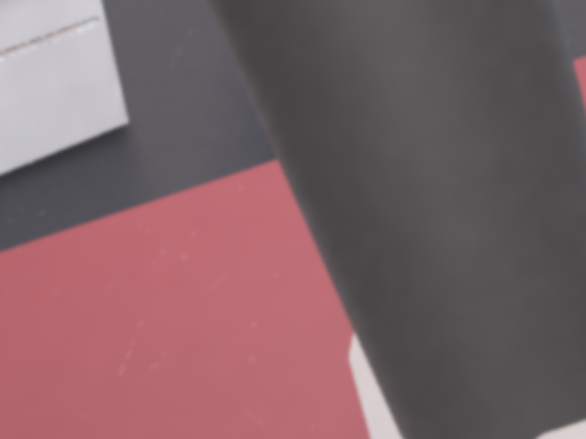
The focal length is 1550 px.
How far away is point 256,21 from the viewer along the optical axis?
12.96 inches

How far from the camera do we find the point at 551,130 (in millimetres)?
355

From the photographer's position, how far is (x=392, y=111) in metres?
0.334

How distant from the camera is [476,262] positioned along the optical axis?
36.3 cm
